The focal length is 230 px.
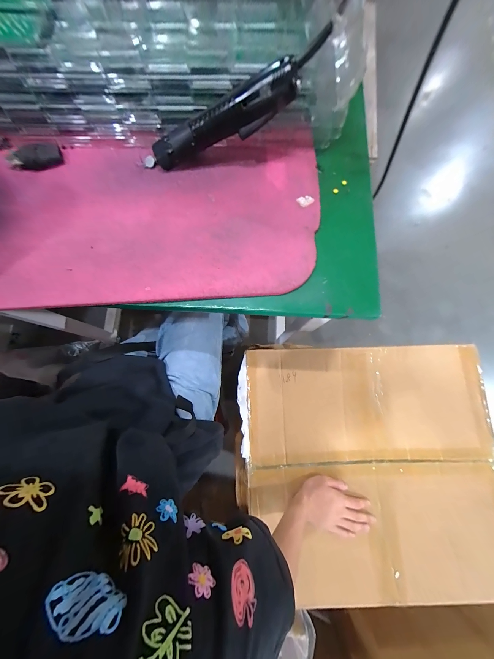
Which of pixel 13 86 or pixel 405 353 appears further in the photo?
pixel 405 353

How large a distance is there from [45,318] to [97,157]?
1.760 ft

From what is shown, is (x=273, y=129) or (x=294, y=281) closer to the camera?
(x=294, y=281)

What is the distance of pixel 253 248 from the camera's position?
0.303 metres

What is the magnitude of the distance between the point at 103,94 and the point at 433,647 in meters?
1.206

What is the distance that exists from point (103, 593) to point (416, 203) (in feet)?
6.108

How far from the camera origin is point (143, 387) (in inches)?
16.08

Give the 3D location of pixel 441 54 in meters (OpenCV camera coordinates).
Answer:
(1.273, -1.795, 1.476)

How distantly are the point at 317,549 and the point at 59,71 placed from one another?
3.024 ft

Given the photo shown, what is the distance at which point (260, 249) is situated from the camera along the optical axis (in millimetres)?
304

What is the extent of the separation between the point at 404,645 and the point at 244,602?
71.2 centimetres

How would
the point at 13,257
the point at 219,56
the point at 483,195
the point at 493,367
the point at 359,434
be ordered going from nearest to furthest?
the point at 219,56 < the point at 13,257 < the point at 359,434 < the point at 493,367 < the point at 483,195

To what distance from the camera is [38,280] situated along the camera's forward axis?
0.975ft

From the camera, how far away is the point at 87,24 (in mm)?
288

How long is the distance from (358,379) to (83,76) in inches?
27.10

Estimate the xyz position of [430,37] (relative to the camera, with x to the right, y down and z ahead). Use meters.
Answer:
(1.185, -1.885, 1.460)

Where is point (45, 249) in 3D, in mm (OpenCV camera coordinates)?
(-268, -106, 300)

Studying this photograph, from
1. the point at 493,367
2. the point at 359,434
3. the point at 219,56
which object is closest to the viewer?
the point at 219,56

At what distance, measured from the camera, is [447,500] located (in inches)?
19.33

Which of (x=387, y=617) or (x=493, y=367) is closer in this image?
(x=387, y=617)

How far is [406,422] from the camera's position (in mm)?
527

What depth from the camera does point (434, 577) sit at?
0.458 meters

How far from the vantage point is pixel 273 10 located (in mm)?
288
